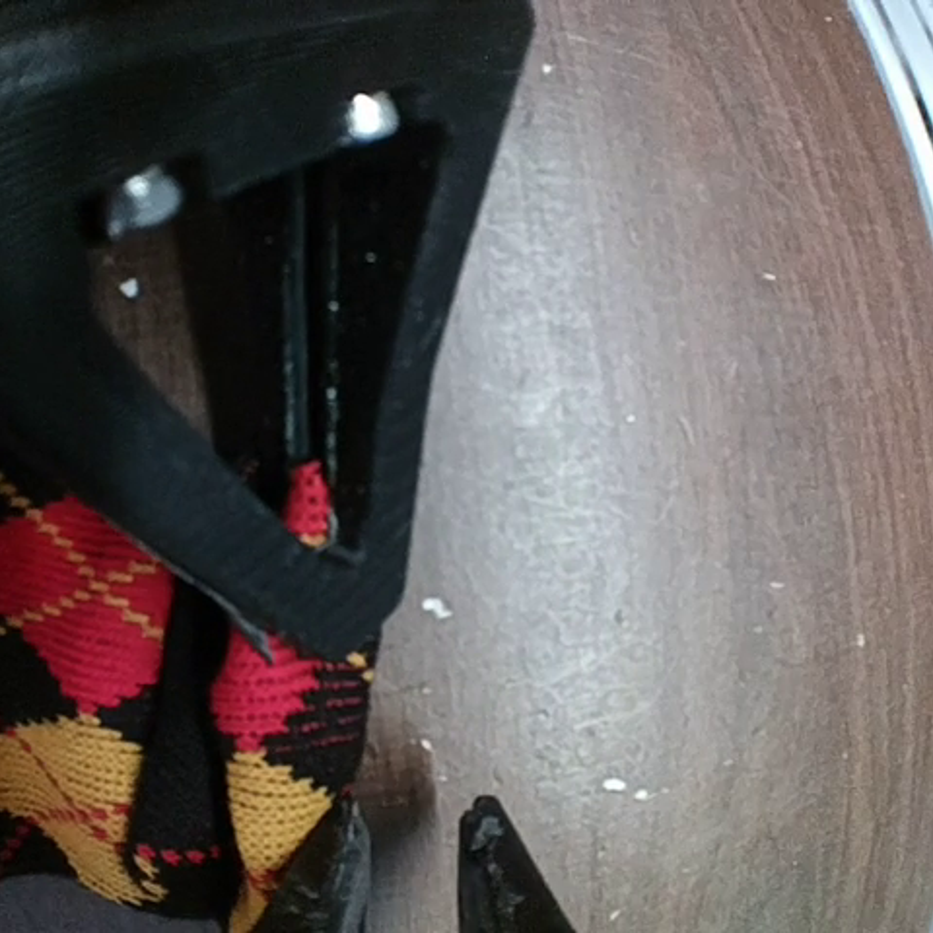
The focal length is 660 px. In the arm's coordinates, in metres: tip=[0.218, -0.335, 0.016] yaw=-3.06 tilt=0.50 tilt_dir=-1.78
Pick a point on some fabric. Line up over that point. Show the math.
Fabric: pixel (6, 698)
Going straight down, the gripper lands at: (403, 799)
Gap right in the picture ≈ -0.061 m
Gap up in the picture ≈ 0.021 m
Picture right, in the arm's axes = (cos(yaw), sin(yaw)) = (cos(-3.06), sin(-3.06)) = (-0.997, -0.082)
Picture up, in the arm's axes = (-sin(yaw), cos(yaw)) = (0.082, -0.997)
Move = gap right × picture right + gap up × picture up = -0.061 × (-0.997, -0.082) + 0.021 × (0.082, -0.997) = (0.063, -0.016) m
Goal = tip + move = (0.218, -0.335) + (0.063, -0.016) = (0.281, -0.351) m
Length of the move = √(0.063² + (-0.016)²) = 0.065 m
Already lined up (within 0.02 m)? 0.065 ≥ 0.02, so no
